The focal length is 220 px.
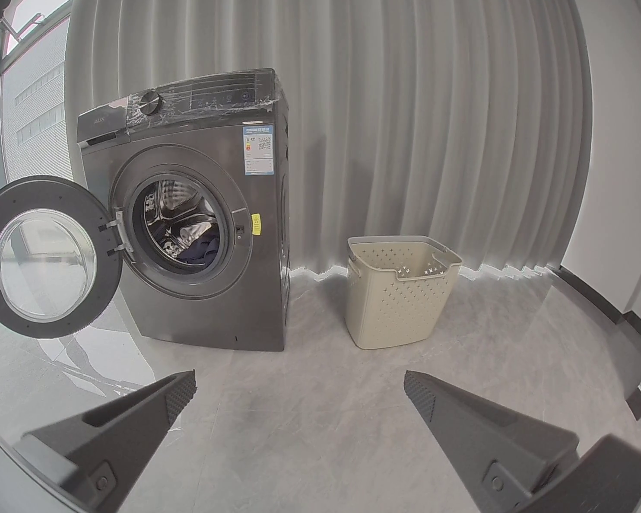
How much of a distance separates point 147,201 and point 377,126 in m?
0.986

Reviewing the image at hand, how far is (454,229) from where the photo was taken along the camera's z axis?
122.8 cm

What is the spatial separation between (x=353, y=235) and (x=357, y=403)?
833 mm

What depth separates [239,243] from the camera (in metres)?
0.560

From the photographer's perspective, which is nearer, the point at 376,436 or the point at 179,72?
the point at 376,436

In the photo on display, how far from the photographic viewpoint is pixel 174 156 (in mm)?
445

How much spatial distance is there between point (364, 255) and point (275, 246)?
422mm

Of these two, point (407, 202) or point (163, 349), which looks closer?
point (163, 349)

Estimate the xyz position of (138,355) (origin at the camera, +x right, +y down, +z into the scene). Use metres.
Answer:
(-0.684, 0.380, 0.638)

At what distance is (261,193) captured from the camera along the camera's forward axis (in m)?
0.502

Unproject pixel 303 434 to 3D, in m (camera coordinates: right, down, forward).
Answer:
(-0.033, 0.481, 0.502)

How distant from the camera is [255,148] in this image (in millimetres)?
455

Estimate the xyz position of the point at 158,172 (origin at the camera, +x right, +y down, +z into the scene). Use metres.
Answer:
(-0.402, -0.217, 0.456)

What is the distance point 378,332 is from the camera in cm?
75.3

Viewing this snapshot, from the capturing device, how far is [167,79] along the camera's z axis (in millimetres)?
714

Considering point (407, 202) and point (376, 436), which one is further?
point (407, 202)

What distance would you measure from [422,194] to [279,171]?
90.5 cm

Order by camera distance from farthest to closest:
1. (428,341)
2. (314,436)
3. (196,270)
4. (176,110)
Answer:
(428,341), (196,270), (314,436), (176,110)

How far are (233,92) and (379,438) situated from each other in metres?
0.920

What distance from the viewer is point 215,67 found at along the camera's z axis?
738 millimetres

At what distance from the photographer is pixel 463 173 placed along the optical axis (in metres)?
1.081

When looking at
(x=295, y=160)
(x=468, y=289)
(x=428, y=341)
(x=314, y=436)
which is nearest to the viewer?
(x=314, y=436)

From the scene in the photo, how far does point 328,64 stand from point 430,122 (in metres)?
0.552
